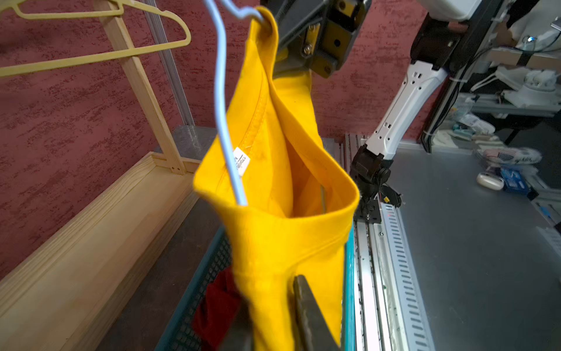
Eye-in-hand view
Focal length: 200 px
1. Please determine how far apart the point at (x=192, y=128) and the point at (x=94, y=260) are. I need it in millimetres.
583
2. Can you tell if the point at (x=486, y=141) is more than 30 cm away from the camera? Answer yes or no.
Yes.
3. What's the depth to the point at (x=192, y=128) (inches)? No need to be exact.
35
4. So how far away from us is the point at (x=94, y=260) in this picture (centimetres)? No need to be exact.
46
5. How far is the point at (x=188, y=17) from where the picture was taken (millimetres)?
688
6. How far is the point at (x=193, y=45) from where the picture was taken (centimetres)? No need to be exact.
74
